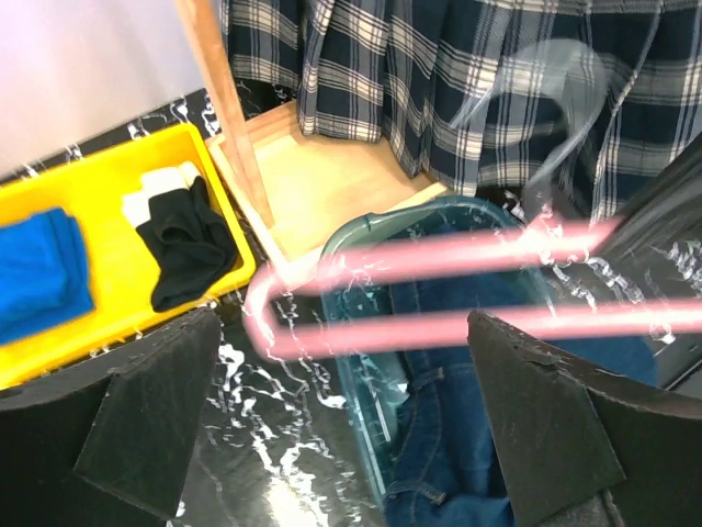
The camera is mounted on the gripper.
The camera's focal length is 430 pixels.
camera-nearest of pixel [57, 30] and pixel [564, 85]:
pixel [564, 85]
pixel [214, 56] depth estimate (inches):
12.6
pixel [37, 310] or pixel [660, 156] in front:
pixel [660, 156]
